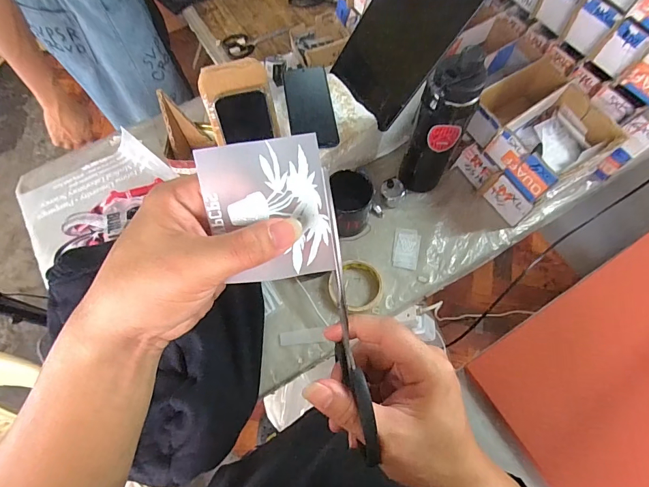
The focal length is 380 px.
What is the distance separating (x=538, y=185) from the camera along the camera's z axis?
0.61m

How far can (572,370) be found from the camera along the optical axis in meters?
0.48

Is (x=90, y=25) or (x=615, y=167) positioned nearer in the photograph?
(x=615, y=167)

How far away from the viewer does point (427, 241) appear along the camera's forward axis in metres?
0.70

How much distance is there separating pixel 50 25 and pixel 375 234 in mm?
849

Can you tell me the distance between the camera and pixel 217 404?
19.61 inches

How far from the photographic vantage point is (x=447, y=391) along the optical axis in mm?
242

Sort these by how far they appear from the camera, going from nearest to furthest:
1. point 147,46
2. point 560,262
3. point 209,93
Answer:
point 209,93 < point 147,46 < point 560,262

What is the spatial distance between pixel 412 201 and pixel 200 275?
604 mm

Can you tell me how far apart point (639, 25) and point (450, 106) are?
313mm

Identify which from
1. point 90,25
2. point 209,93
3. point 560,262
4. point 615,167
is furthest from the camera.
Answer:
point 560,262

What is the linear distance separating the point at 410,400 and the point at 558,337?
35.9 cm

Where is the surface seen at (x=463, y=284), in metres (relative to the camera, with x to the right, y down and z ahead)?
(0.556, 0.162, 1.524)

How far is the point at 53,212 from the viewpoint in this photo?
743 mm

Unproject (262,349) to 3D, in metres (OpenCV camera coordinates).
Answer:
(-0.101, 0.172, 0.618)

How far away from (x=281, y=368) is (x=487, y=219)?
461 mm

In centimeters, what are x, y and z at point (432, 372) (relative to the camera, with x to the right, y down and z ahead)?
(6.8, 8.2, 24.2)

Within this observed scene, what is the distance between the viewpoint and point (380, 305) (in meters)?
0.66

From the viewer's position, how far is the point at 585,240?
1.39 meters

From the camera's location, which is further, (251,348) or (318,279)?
(318,279)

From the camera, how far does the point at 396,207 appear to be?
72.9 cm

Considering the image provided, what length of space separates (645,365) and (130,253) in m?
0.61
